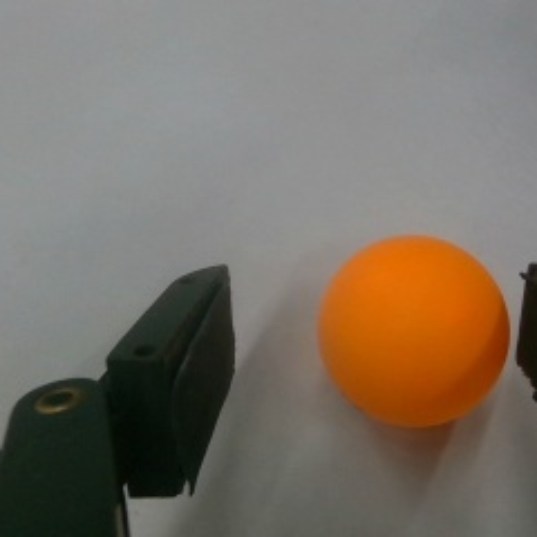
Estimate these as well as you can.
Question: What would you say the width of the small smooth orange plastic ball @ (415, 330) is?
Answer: 37 mm

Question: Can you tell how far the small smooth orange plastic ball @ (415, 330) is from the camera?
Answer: 88 mm

